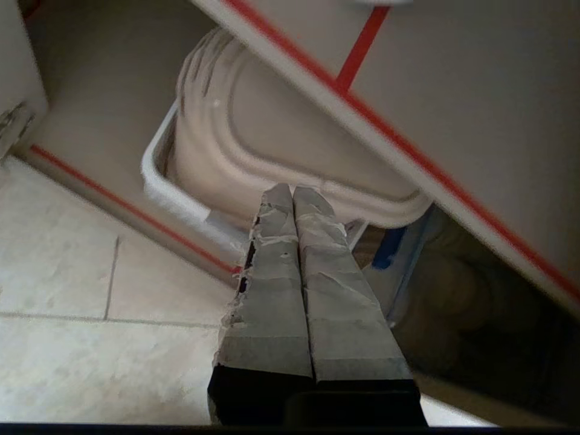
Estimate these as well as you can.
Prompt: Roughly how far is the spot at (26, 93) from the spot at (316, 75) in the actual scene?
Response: 360 millimeters

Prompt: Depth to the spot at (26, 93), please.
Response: 411 millimeters

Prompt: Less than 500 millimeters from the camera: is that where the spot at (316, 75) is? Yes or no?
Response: yes

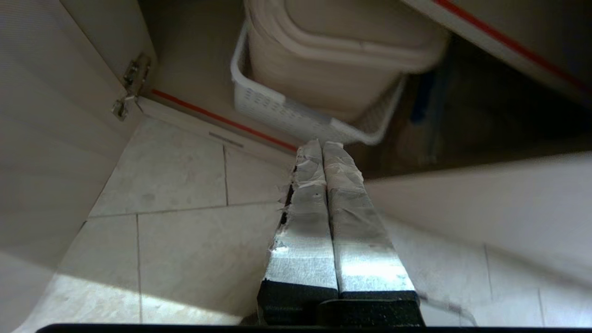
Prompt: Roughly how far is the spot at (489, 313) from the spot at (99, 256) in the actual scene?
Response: 987 millimeters

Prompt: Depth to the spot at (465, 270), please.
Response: 829 millimeters

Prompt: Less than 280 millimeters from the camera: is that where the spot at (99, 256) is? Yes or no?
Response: no

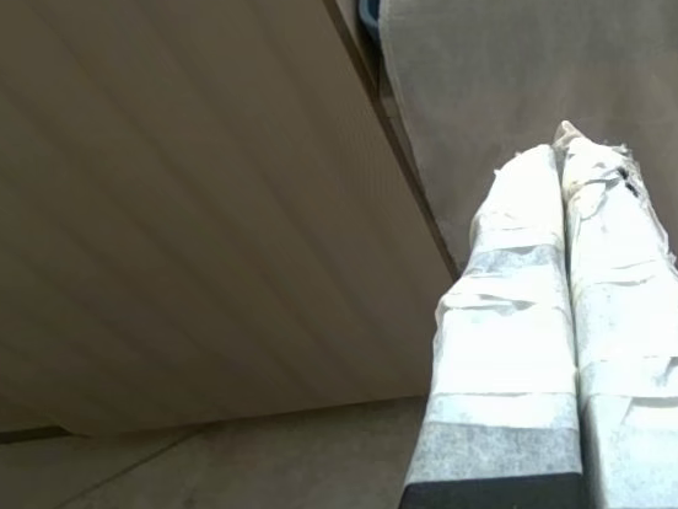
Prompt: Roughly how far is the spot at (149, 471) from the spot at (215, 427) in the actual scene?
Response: 74 millimeters

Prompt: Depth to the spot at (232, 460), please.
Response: 795 millimeters

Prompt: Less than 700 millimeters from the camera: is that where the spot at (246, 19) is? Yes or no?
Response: yes

